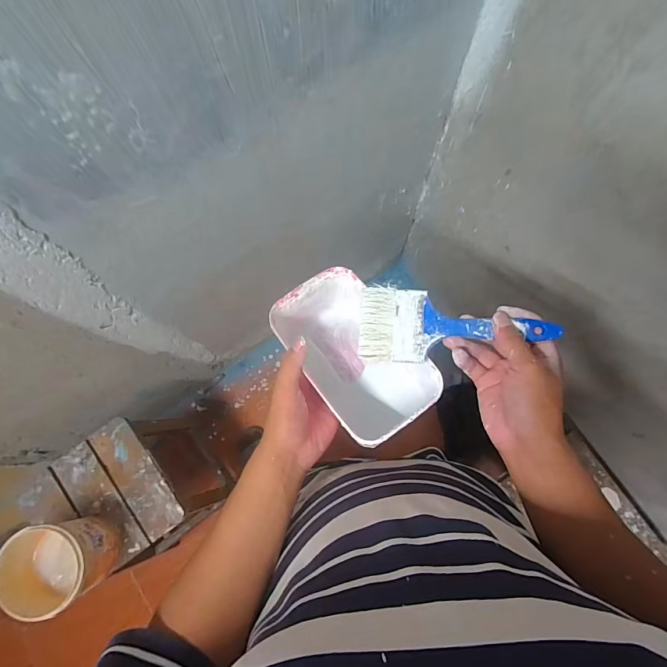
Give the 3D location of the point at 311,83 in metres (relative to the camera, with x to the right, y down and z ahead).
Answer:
(-0.030, -0.367, 0.646)

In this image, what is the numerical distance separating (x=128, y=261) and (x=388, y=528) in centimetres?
65.7

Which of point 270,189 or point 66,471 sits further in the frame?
point 66,471

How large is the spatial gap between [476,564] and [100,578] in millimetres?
903

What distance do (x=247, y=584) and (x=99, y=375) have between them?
2.893 ft

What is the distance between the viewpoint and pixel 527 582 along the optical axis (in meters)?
0.245

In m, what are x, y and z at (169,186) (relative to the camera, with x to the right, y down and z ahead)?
(-0.251, -0.222, 0.664)

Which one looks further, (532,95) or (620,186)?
(532,95)

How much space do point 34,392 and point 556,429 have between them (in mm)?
1100

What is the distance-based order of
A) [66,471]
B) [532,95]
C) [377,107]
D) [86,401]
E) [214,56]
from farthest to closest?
[86,401], [66,471], [377,107], [532,95], [214,56]

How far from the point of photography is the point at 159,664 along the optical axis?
0.310 m

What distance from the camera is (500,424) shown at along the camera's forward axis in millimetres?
371

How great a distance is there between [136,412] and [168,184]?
855mm

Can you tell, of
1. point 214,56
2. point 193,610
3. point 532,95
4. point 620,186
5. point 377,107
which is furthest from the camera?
point 377,107

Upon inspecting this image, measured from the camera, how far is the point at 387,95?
76.3cm

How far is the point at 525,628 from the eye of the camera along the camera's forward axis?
206 mm

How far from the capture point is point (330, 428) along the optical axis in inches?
17.77

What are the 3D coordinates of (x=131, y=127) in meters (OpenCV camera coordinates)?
(-0.251, -0.254, 0.547)

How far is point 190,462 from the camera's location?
4.344 feet

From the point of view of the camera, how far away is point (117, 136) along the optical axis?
54.5 cm

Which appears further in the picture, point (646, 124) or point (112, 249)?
point (112, 249)

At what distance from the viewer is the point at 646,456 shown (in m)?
0.893

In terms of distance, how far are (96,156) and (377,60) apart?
0.441 meters
